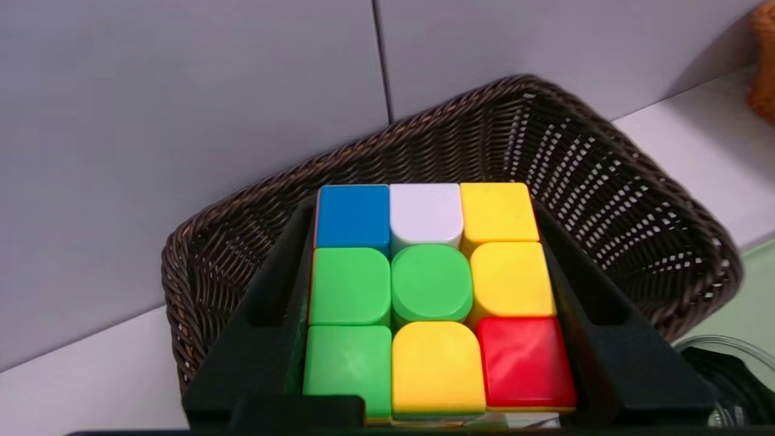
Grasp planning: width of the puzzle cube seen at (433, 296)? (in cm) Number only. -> 1.7
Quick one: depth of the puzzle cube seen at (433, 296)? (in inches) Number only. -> 3.3
